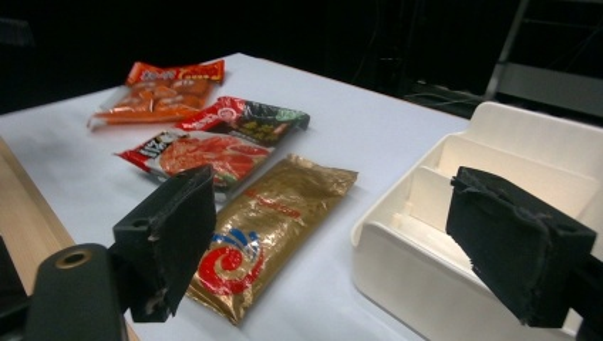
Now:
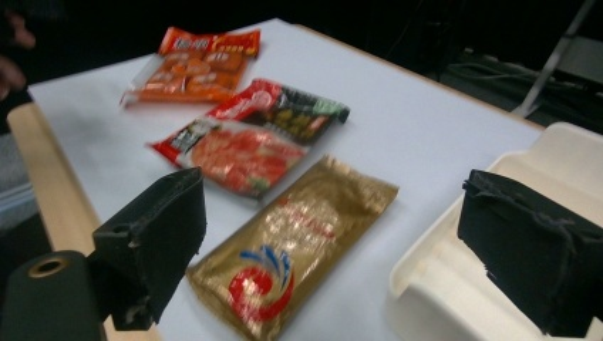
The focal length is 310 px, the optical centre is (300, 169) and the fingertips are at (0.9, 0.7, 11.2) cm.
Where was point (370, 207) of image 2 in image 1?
[333, 191]
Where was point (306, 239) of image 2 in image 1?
[273, 220]
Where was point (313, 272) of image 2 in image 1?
[282, 247]
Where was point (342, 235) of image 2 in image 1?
[307, 214]
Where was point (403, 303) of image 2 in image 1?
[362, 248]
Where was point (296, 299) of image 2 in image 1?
[266, 272]
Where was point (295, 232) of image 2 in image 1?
[262, 215]
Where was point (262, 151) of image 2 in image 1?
[228, 152]
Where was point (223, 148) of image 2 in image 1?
[191, 152]
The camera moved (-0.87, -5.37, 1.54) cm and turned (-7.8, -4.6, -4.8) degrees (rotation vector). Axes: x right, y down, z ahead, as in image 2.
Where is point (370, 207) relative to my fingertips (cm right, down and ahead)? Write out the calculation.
In image 1: (333, 191)
Lens distortion: small
Corrected for the turn = (333, 191) rotated by (7.8, 4.6, 4.8) degrees = (358, 153)
Parallax in y = 153 - 207 = -54 px
Pixels from centre = 153 - 169 = -16 px
Depth = (focal length * move down - pixels from centre * move ahead) / parallax = (310 * (-5.37) - (-16) * 1.54) / (-54) = (-1664.7 - (-24.64)) / (-54) = -1640.06 / (-54) = 30.4 cm
Right of the camera = (x - centre x) * depth / focal length = (370 - 300) * 30.4 / 310 = 6.9 cm
Down from the camera = (y - centre y) * depth / focal length = (207 - 169) * 30.4 / 310 = 3.7 cm
From the fingertips = (right, down, depth) - fingertips = (6.9, 3.7, 30.4) - (0.9, 0.7, 11.2) = (6.0, 3.0, 19.2) cm
Would the fingertips close on that exact spot? no
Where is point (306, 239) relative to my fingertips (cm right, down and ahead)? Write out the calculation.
In image 1: (273, 220)
Lens distortion: small
Corrected for the turn = (273, 220) rotated by (7.8, 4.6, 4.8) degrees = (296, 176)
Parallax in y = 176 - 239 = -63 px
Pixels from centre = 176 - 169 = 7 px
Depth = (focal length * move down - pixels from centre * move ahead) / parallax = (310 * (-5.37) - 7 * 1.54) / (-63) = (-1664.7 - 10.78) / (-63) = -1675.48 / (-63) = 26.6 cm
Right of the camera = (x - centre x) * depth / focal length = (306 - 300) * 26.6 / 310 = 0.5 cm
Down from the camera = (y - centre y) * depth / focal length = (239 - 169) * 26.6 / 310 = 6.0 cm
From the fingertips = (right, down, depth) - fingertips = (0.5, 6.0, 26.6) - (0.9, 0.7, 11.2) = (-0.4, 5.3, 15.4) cm
Would the fingertips close on that exact spot? no
